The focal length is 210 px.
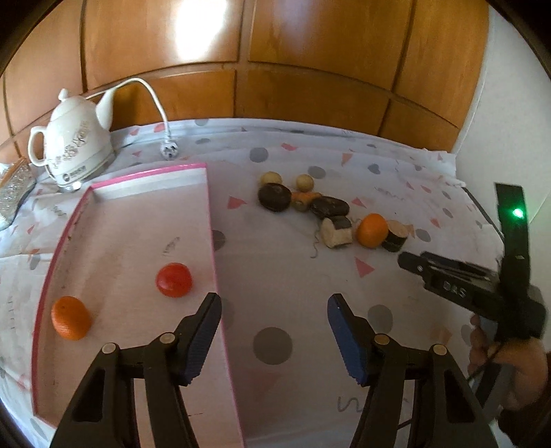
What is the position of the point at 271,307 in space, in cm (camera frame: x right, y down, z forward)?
(-0.2, 5.7, 17.3)

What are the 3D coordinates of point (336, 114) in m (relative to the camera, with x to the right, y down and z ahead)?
(0.156, -0.311, 0.441)

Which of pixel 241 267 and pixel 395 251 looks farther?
pixel 395 251

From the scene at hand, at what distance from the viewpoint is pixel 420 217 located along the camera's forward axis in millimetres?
304

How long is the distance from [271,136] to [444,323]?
0.431 metres

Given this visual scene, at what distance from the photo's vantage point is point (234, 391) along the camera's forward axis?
0.399ft

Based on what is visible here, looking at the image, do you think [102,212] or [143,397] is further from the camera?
[102,212]

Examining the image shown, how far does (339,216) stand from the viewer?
0.737 ft

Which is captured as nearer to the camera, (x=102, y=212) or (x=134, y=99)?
(x=102, y=212)

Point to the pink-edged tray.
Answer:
(211, 220)

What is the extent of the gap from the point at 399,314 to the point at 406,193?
0.276 m

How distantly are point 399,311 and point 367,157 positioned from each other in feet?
1.000

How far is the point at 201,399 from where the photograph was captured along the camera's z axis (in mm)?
111

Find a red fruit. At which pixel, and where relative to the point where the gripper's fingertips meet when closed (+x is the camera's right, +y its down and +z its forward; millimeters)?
(173, 280), offset (-78, -3, 21)

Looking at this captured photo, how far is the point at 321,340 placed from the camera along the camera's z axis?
15.7 centimetres

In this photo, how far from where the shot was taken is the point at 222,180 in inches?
11.17

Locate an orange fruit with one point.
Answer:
[71, 317]

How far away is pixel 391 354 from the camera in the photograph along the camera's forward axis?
0.201 feet

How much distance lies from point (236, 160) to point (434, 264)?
1.001 feet

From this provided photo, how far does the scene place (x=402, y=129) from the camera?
1.562ft
